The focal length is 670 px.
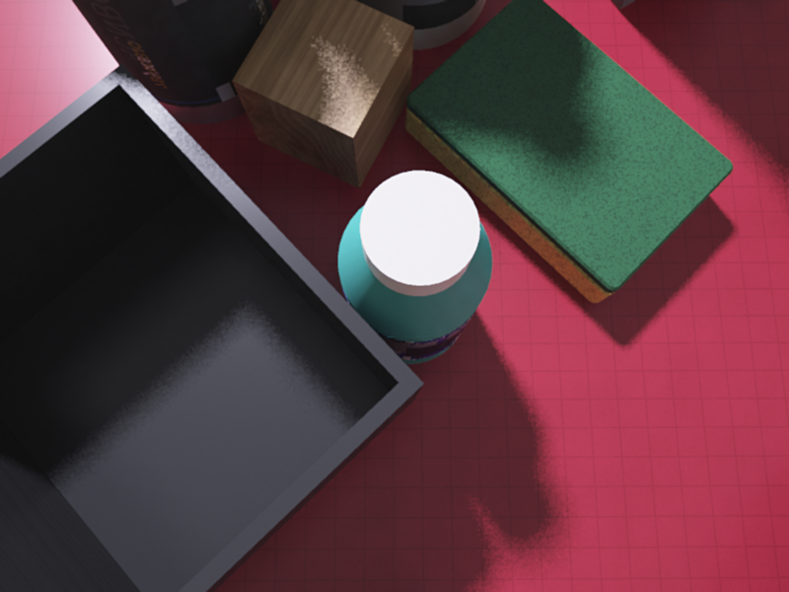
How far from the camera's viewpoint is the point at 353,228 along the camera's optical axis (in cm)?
19.4

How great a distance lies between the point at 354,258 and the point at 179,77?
4.58 inches

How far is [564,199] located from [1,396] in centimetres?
22.9

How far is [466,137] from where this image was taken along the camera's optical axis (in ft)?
0.843

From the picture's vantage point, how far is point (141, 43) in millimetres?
228

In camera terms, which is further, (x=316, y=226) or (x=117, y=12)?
(x=316, y=226)

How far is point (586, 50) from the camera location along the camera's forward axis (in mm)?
265

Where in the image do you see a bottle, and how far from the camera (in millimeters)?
[416,263], 166 millimeters

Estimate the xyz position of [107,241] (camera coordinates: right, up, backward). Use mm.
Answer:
(-113, 22, -263)

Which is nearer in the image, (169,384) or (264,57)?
(264,57)

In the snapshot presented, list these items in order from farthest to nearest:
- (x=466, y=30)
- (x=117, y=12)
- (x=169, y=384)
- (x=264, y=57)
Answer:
(x=466, y=30)
(x=169, y=384)
(x=264, y=57)
(x=117, y=12)

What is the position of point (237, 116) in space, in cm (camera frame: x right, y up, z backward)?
(-6.8, 7.7, -28.6)

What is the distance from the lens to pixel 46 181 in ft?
0.688

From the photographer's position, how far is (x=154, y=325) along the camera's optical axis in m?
0.264

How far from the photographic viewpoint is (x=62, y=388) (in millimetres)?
259

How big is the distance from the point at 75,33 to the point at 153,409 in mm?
171

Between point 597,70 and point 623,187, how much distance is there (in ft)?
0.162

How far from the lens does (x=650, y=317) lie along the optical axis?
10.59 inches
